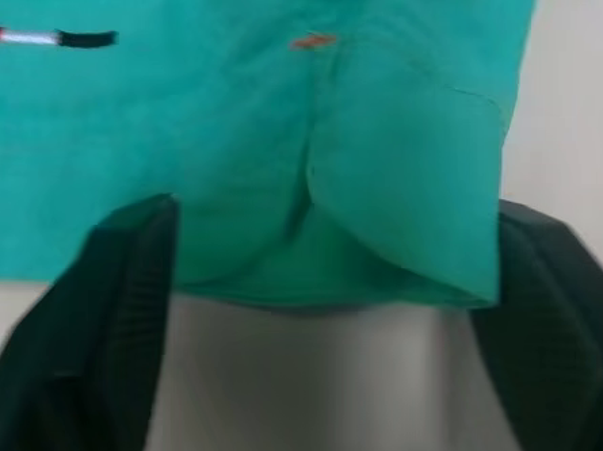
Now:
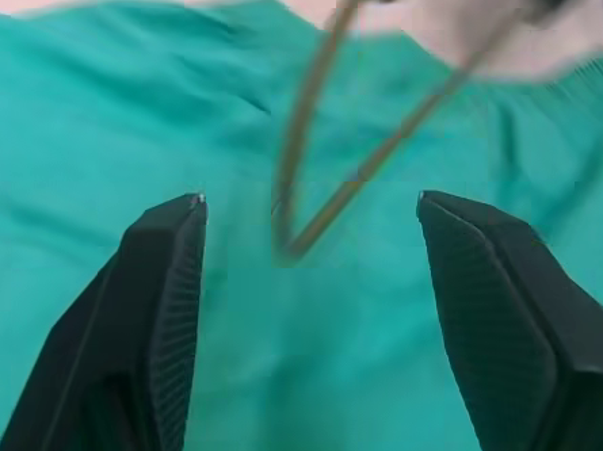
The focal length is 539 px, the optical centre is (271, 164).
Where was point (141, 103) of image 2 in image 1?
out of view
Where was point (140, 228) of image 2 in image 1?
on the gripper
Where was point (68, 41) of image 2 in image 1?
out of view
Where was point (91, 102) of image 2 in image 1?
out of view
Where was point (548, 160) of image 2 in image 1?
out of view
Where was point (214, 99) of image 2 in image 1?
out of view
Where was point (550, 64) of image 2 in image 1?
out of view
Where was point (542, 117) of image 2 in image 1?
out of view
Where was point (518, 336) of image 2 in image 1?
on the gripper
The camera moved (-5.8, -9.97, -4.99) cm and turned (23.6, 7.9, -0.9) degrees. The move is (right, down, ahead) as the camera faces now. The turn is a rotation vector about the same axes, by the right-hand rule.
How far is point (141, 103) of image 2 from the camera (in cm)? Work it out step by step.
Match in image 1: out of view, so can't triangulate
Estimated depth ≈ 25.3 cm
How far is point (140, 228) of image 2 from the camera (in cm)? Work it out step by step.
Match in image 1: it moves with the camera, so can't triangulate
Estimated depth ≈ 8.1 cm
